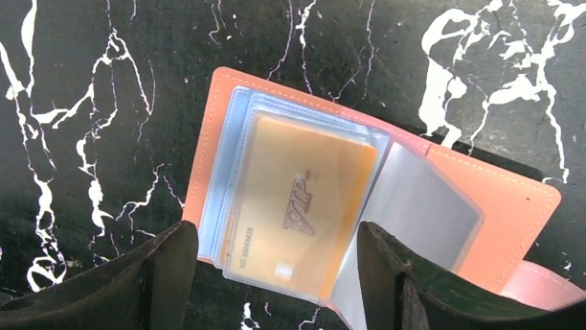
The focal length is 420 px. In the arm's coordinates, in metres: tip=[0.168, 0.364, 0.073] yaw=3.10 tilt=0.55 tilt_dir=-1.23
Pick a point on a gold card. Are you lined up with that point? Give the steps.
Gold card: at (307, 168)
Spot straight below the gripper: (299, 184)
Gap right in the image: about 0.004 m
Gap up in the image: about 0.008 m
Image right, in the arm's axes = (cos(yaw), sin(yaw)) = (cos(3.10), sin(3.10)) = (-0.999, 0.042)
Image up, in the arm's axes = (-sin(yaw), cos(yaw)) = (-0.042, -0.999)
Move = gap right * image right + gap up * image up = 0.004 * (-0.999, 0.042) + 0.008 * (-0.042, -0.999) = (-0.004, -0.008) m
Target = tip + move = (0.168, 0.364) + (-0.004, -0.008) = (0.164, 0.356) m
Length of the move = sqrt((-0.004)^2 + (-0.008)^2) = 0.009 m
Lined up (within 0.02 m)? 0.009 < 0.02, so yes
